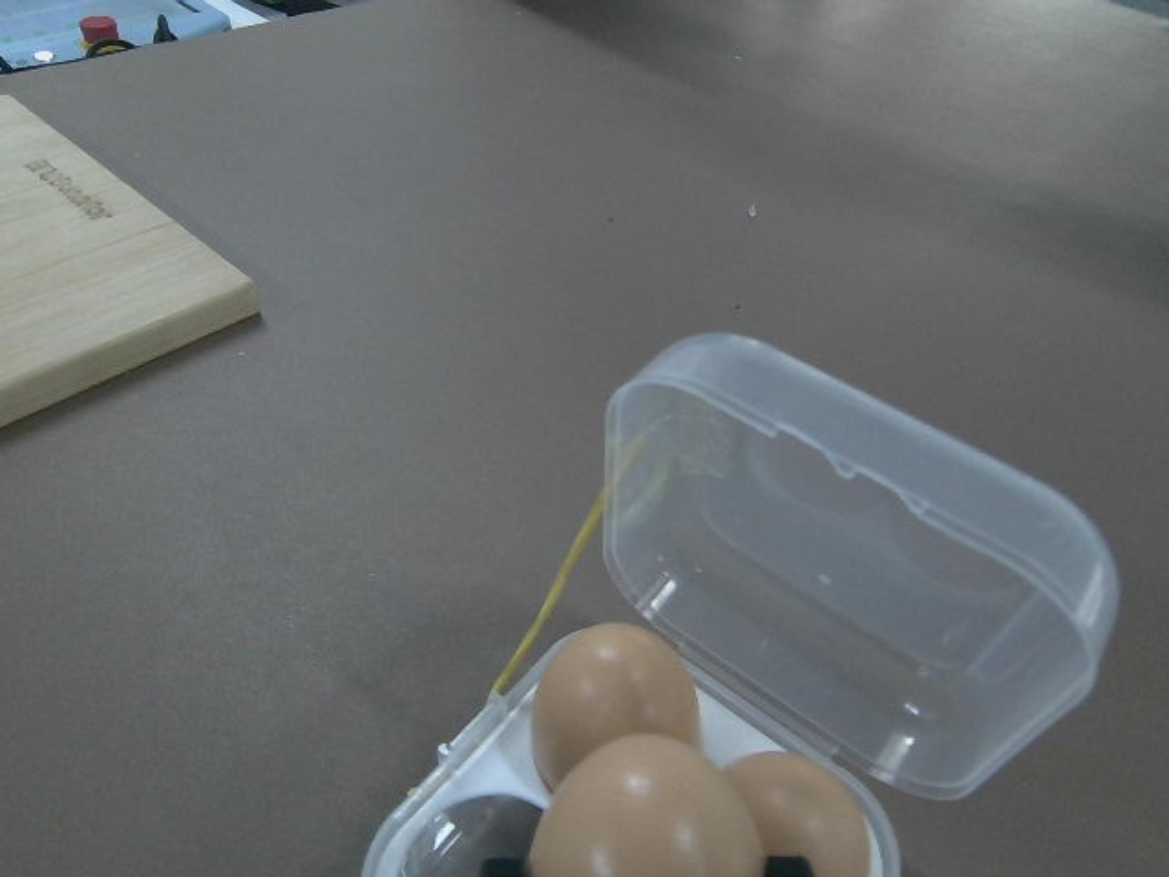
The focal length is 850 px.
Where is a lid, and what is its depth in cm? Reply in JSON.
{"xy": [879, 583], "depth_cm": 20.4}
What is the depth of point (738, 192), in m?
0.505
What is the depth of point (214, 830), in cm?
22.3
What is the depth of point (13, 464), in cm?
30.3
